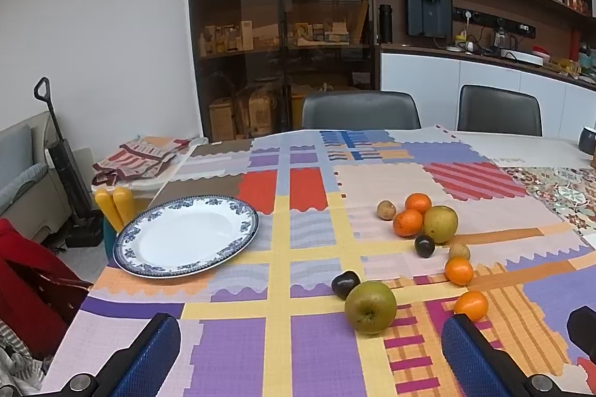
**Question:** Subtracting the camera distance of the small orange at x=407, y=223 from that of the big green fruit at x=370, y=304, is the result negative or positive?
**Answer:** negative

**Question:** Would a gripper starting at the left edge of the image have less or more risk of hitting the blue-rimmed white plate at x=183, y=237 than one at the right edge?
**Answer:** more

**Question:** Lowering the maximum range of a depth filter until one of the small orange at x=407, y=223 or the big green fruit at x=370, y=304 is dropped, which goes first?
**Answer:** the small orange

**Question:** Would rotating the camera to the right push the blue-rimmed white plate at x=183, y=237 further from the centre of view?
**Answer:** yes

